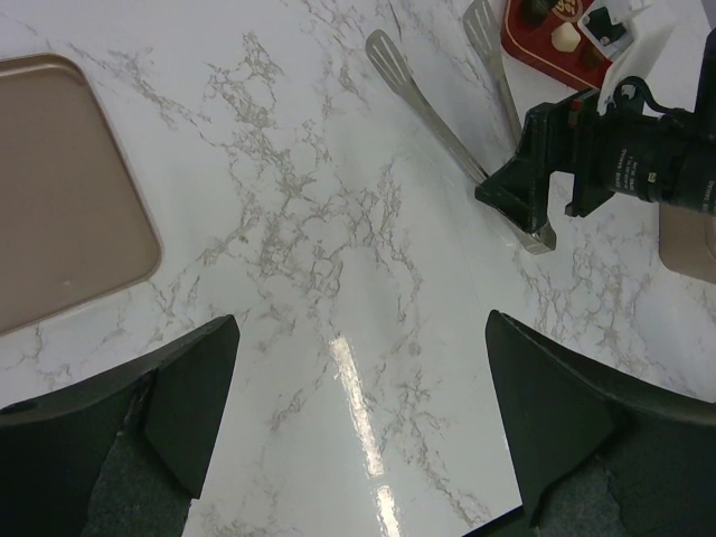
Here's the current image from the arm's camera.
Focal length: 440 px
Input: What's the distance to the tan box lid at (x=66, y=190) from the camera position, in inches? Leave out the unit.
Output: 12.7
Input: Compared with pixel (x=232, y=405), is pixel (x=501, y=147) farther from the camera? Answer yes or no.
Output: Yes.
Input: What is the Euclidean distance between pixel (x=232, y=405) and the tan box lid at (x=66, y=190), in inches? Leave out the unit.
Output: 8.0
